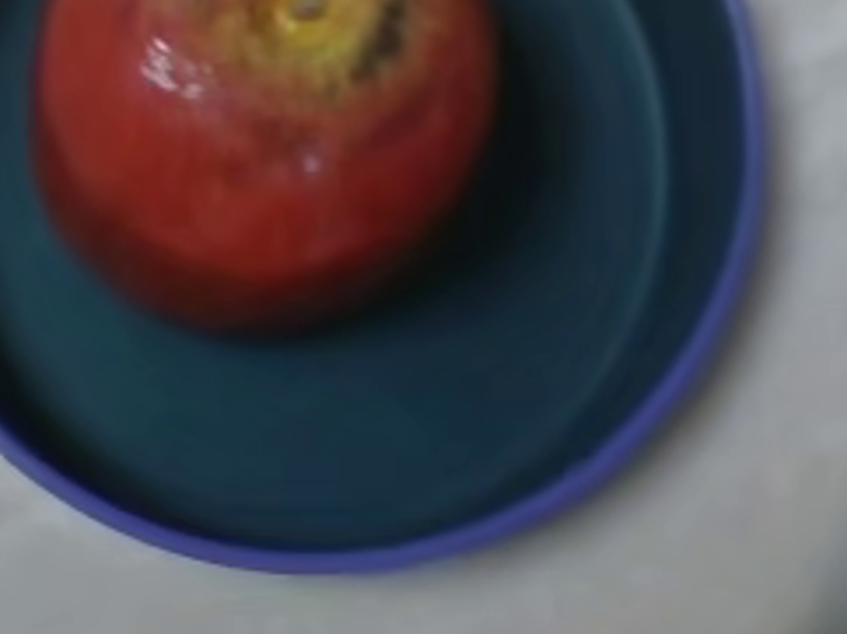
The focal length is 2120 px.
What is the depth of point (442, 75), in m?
0.302
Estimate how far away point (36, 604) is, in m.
0.349
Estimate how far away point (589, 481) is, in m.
0.325
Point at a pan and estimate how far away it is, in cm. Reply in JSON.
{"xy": [600, 352], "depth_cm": 35.2}
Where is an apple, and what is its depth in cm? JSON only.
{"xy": [264, 78], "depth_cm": 29.5}
